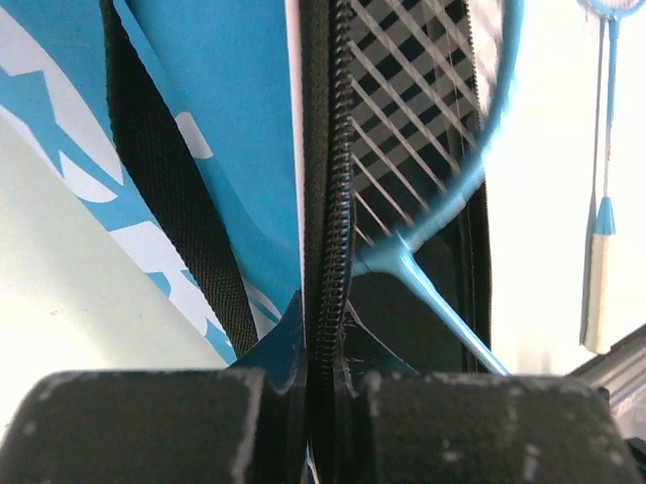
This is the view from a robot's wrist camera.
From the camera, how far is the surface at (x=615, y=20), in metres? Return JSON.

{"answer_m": 0.461}

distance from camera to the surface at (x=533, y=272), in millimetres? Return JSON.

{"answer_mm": 457}

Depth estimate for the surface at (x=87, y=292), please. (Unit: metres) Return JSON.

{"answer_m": 0.242}

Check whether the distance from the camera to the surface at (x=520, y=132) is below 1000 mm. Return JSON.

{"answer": true}

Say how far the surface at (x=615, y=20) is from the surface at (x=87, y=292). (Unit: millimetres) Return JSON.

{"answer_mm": 607}

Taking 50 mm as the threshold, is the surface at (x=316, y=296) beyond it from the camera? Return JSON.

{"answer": true}

